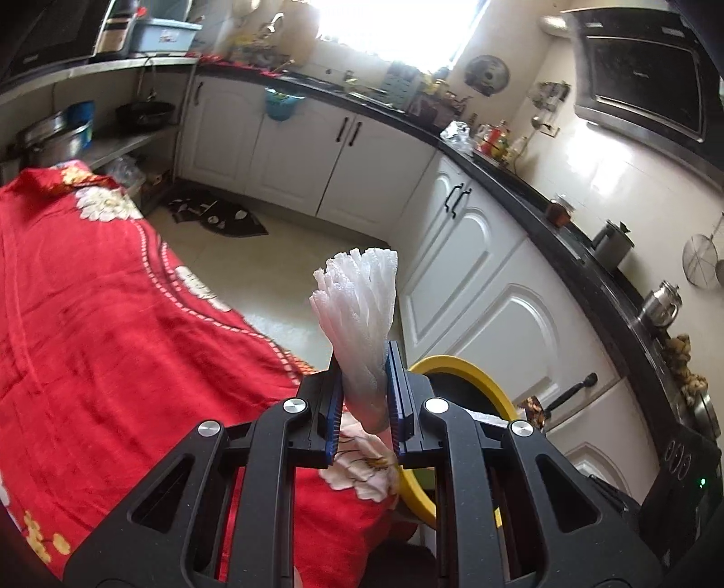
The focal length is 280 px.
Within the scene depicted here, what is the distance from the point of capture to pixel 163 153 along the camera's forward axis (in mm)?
1067

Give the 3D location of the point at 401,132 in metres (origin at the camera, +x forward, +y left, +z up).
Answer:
(1.140, -0.183, 0.720)

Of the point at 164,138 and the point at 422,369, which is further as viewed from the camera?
the point at 164,138

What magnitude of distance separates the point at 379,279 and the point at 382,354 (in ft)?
0.090

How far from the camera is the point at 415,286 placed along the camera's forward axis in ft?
3.530

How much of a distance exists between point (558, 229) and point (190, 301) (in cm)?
85.8

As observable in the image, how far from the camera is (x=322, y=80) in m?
1.375

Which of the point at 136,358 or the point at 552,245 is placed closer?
the point at 136,358

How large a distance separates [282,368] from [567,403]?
0.444m

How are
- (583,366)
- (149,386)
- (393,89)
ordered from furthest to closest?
(393,89) > (583,366) > (149,386)

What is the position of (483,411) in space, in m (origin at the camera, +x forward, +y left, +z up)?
(0.413, -0.209, -0.212)

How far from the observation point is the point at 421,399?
0.085m

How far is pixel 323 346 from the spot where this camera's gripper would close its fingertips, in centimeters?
89.9

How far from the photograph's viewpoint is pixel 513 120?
4.805 ft

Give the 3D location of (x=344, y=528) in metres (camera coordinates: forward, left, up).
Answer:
(0.152, 0.013, -0.181)

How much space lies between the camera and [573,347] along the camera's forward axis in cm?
36.9

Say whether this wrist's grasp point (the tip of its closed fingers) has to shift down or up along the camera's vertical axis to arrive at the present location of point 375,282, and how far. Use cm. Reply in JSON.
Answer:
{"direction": "up", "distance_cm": 3.7}

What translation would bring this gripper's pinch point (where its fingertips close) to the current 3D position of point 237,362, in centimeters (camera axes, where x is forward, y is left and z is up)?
(9.3, 10.9, -3.1)

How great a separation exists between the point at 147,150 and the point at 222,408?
1.565 metres

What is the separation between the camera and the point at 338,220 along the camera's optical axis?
1457mm

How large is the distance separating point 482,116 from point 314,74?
3.633 feet

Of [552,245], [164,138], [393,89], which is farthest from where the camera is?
[393,89]

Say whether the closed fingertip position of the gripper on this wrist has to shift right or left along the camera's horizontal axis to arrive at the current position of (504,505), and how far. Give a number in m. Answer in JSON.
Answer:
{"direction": "right", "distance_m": 0.039}

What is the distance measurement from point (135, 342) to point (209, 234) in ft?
3.743

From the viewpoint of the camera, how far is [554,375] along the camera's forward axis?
389mm

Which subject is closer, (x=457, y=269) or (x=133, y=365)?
(x=133, y=365)

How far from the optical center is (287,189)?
132.7 cm
